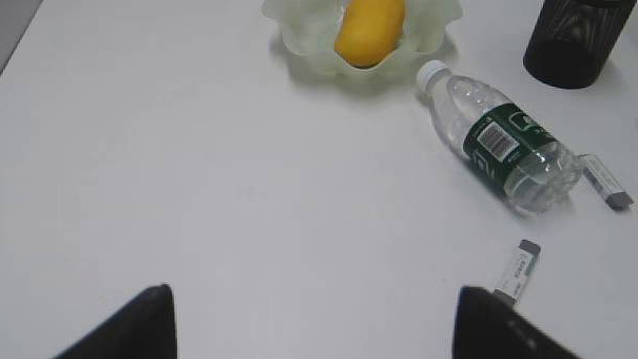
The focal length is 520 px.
How far is the bottle at [482, 126] from my fingertips (inches)? 14.3 inches.
